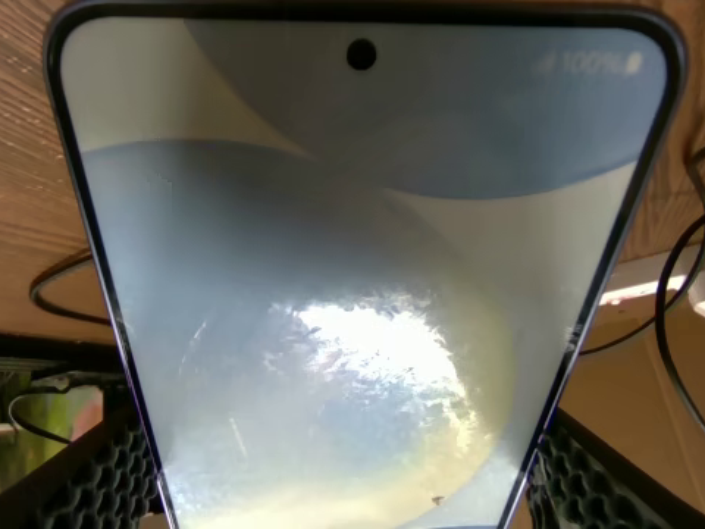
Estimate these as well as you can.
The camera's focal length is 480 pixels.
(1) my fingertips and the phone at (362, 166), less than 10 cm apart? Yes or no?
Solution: Yes.
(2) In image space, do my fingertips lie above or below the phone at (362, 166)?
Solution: Below.
